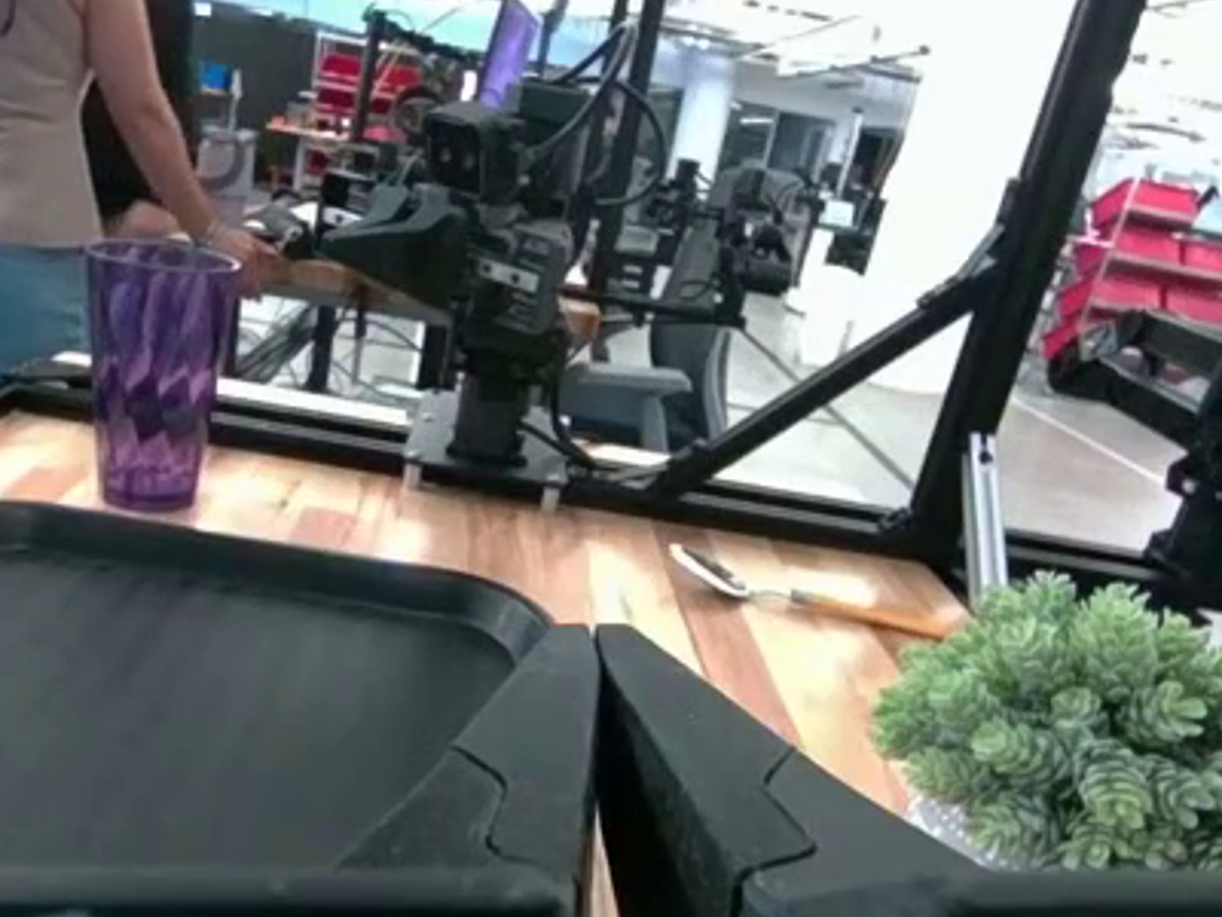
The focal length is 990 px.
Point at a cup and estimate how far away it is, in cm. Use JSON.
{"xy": [160, 279], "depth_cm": 57.8}
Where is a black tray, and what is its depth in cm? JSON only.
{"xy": [59, 689], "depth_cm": 43.5}
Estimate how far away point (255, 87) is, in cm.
498.7
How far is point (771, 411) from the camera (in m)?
0.759
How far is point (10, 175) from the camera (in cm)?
129.0
